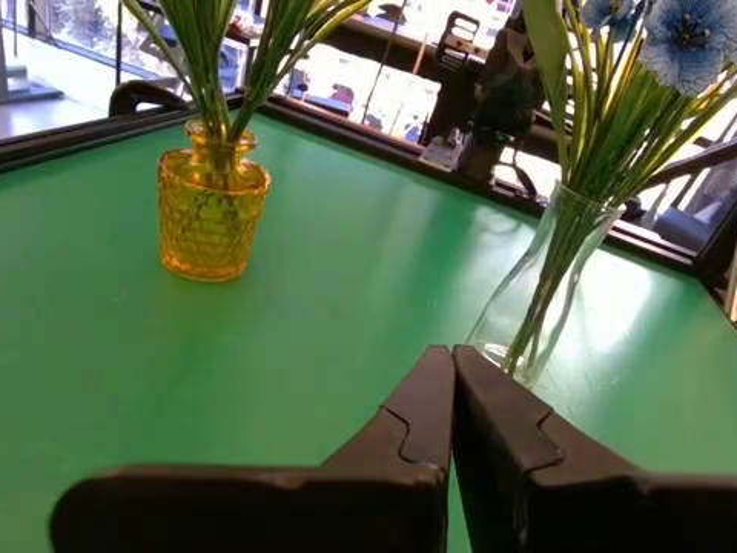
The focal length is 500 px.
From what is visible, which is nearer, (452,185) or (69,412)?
(69,412)

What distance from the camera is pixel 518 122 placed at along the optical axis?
0.66m

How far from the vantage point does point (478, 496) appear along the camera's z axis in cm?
7.3

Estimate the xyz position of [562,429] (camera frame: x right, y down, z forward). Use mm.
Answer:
(26, 21, 66)

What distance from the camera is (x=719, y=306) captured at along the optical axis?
61.9 centimetres

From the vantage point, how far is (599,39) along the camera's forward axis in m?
0.25

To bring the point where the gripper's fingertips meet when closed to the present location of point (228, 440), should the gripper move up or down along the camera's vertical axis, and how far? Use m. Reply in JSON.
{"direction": "down", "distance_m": 0.062}

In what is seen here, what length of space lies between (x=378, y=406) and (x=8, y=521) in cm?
17.9

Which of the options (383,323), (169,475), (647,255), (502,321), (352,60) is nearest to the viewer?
(169,475)

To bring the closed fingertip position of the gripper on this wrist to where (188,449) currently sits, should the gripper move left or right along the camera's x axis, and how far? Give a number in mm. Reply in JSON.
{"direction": "left", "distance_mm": 102}

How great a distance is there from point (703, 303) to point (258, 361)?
58.6 cm

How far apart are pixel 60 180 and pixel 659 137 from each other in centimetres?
43.9

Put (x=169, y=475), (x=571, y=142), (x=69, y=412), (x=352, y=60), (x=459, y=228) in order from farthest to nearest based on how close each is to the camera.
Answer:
1. (x=352, y=60)
2. (x=459, y=228)
3. (x=571, y=142)
4. (x=69, y=412)
5. (x=169, y=475)

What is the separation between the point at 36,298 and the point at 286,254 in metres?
0.18

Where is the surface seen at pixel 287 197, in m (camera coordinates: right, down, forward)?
(-0.083, -0.082, 0.523)

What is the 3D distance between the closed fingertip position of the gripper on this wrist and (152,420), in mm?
192

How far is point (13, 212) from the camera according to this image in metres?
0.36

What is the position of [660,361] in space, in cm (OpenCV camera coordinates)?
(27.5, 8.0, 44.9)

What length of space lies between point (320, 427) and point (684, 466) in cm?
25.7

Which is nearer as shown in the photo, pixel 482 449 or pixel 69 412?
pixel 482 449

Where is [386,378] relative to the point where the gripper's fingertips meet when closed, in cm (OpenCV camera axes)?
(-0.4, 4.6, 21.5)

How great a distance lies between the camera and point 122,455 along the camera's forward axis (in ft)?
0.75

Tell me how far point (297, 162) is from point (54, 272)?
344mm

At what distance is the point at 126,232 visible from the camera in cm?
38.2

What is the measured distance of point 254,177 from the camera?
1.145 feet

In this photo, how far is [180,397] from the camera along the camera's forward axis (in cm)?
26.5

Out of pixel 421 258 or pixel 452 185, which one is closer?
pixel 421 258
